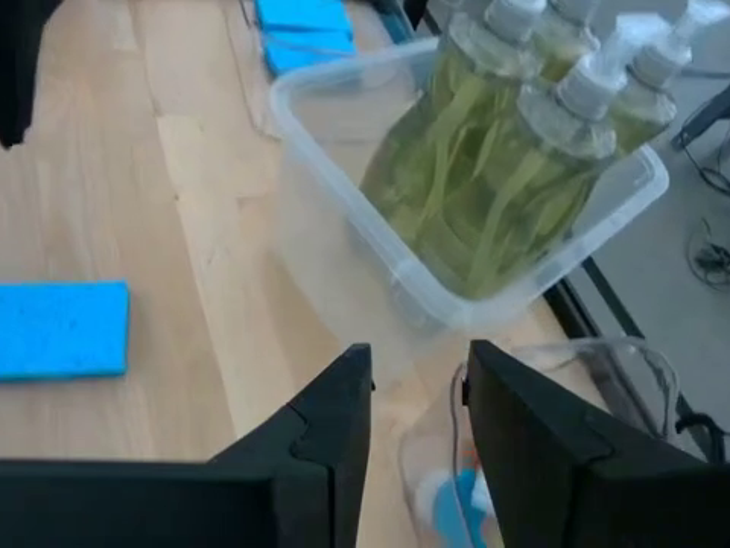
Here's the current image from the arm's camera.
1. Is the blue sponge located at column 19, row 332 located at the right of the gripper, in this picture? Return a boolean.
false
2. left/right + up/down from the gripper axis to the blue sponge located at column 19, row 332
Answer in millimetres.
223 mm left, 80 mm down
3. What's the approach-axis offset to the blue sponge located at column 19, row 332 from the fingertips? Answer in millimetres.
167 mm
